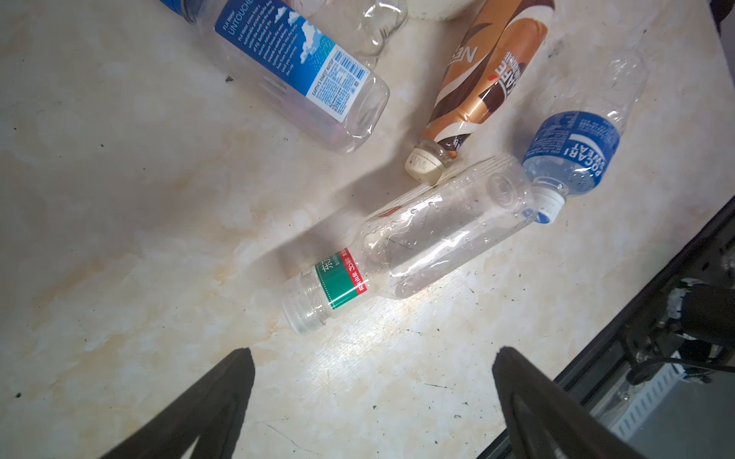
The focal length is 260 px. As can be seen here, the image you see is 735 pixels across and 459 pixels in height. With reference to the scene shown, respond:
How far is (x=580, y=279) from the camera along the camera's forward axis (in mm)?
295

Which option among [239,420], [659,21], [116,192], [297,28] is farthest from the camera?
[659,21]

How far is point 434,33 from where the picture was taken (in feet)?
0.799

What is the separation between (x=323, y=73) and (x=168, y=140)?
0.130 meters

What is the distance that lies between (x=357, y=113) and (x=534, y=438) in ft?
0.578

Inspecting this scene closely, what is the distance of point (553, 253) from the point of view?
285mm

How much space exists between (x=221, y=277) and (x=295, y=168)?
0.101 m

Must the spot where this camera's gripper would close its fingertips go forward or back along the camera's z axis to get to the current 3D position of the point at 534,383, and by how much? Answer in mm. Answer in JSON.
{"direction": "back", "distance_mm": 17}

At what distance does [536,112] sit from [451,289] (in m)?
0.198

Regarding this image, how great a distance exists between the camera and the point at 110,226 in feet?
0.611

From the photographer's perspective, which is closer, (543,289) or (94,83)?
(94,83)

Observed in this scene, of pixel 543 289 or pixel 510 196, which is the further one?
pixel 543 289

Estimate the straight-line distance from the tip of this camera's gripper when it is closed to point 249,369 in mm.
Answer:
45

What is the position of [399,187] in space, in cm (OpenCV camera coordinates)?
(2.6, -2.7, 23.9)

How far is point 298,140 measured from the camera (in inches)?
8.51

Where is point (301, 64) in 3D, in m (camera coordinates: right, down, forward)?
(-0.045, -0.092, 0.163)

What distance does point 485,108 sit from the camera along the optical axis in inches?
8.17

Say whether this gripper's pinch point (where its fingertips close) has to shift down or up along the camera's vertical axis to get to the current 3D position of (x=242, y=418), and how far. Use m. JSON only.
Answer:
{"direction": "down", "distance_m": 0.017}

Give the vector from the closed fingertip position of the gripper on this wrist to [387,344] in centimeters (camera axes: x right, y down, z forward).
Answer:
(1.5, 5.9, 14.6)

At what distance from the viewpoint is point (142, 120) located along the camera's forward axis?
189 millimetres

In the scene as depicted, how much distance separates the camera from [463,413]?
0.262 metres

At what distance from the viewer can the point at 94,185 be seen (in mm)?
183

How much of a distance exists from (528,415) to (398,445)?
0.220 metres

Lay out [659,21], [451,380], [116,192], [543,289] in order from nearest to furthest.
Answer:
[116,192], [451,380], [543,289], [659,21]

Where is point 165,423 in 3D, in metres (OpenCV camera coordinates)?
(-0.049, 0.045, 0.060)

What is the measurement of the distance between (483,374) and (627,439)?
22.9 centimetres
